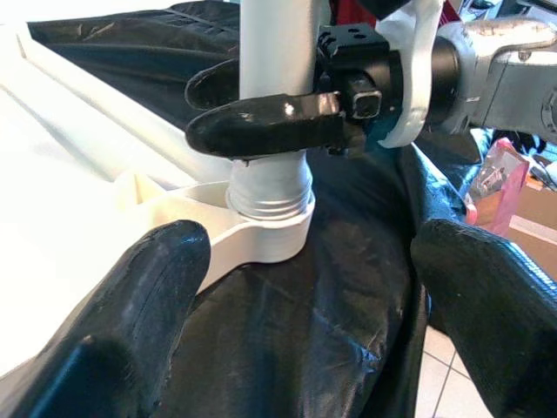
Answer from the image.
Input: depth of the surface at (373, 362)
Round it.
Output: 7 inches.
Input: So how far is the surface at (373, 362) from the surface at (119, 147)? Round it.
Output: 9 inches.
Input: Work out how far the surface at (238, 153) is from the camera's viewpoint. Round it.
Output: 6 inches.
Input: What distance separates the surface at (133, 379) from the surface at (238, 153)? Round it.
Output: 4 inches.
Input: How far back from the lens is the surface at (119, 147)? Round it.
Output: 10 inches.
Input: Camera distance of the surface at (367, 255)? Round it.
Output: 8 inches.
